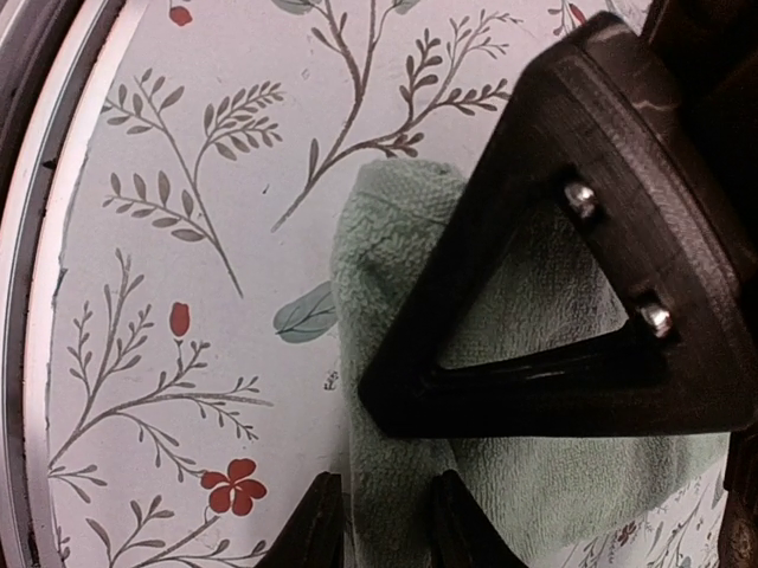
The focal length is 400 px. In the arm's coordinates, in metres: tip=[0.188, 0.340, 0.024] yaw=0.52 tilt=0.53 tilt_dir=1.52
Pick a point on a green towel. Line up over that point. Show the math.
Green towel: at (551, 494)
Spot straight below the gripper: (385, 487)
Offset right in the picture ≈ 0.062 m
Offset up in the picture ≈ -0.021 m
Picture right, in the arm's axes = (cos(yaw), sin(yaw)) = (cos(0.52), sin(0.52)) = (0.868, 0.497)
Picture up, in the arm's axes = (-sin(yaw), cos(yaw)) = (-0.497, 0.868)
Move = offset right × picture right + offset up × picture up = 0.062 × (0.868, 0.497) + (-0.021) × (-0.497, 0.868) = (0.064, 0.013) m
Target = tip + move = (0.188, 0.340) + (0.064, 0.013) = (0.252, 0.353) m
Length of the move = √(0.064² + 0.013²) = 0.065 m
Lined up before moving (within 0.02 m)? 0.065 ≥ 0.02, so no
